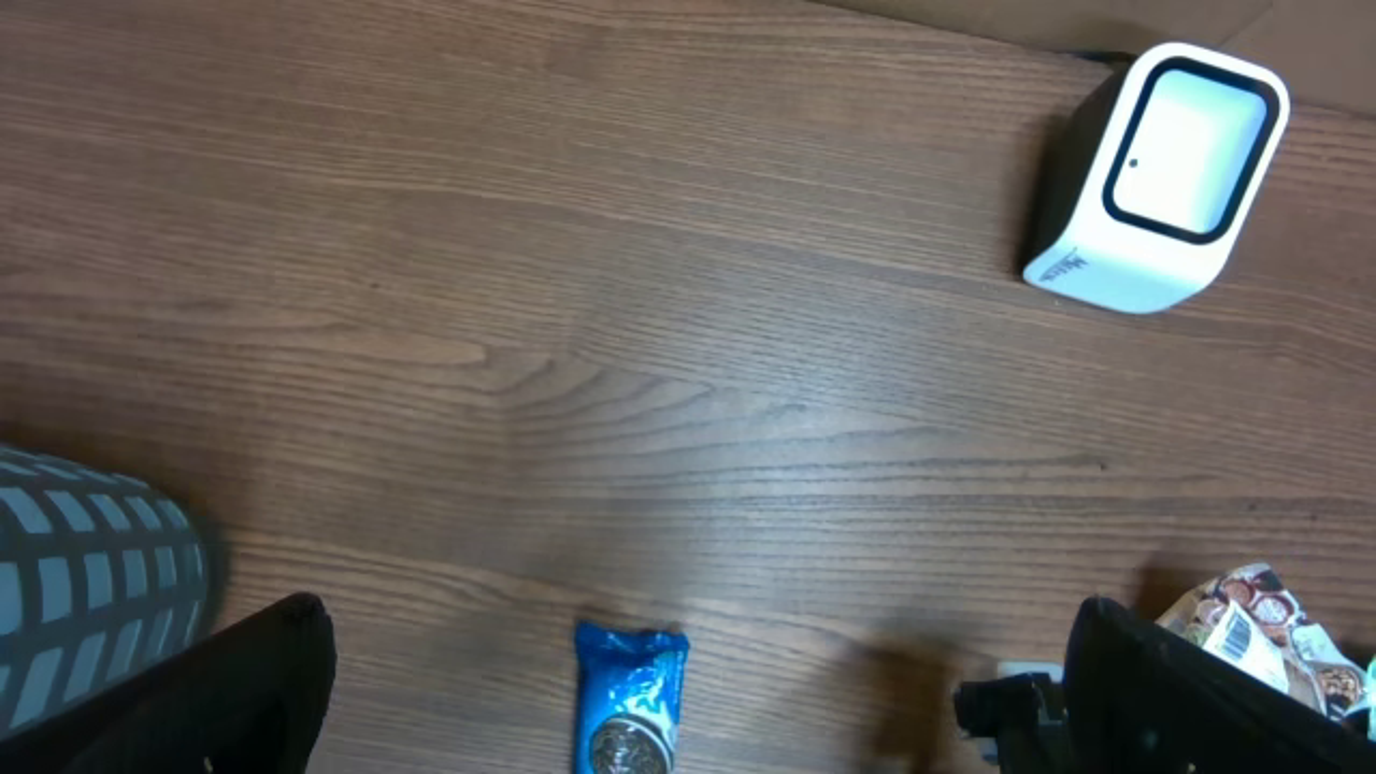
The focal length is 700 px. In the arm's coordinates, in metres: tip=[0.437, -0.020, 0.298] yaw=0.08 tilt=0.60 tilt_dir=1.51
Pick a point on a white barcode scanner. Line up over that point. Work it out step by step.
White barcode scanner: pixel (1153, 175)
Going straight down, the gripper lands at: (636, 522)
Gap right in the image: about 0.267 m
Gap up in the image: about 0.184 m
Image right, in the arm's axes = (cos(yaw), sin(yaw)) = (cos(0.08), sin(0.08)) = (0.997, 0.080)
Image up, in the arm's axes = (-sin(yaw), cos(yaw)) = (-0.080, 0.997)
Move = gap right * image right + gap up * image up = 0.267 * (0.997, 0.080) + 0.184 * (-0.080, 0.997) = (0.251, 0.205) m
Goal = tip + move = (0.437, -0.020) + (0.251, 0.205) = (0.688, 0.185) m
Distance to move = sqrt(0.251^2 + 0.205^2) = 0.324 m
Already lined up (within 0.02 m)? 0.324 >= 0.02, so no
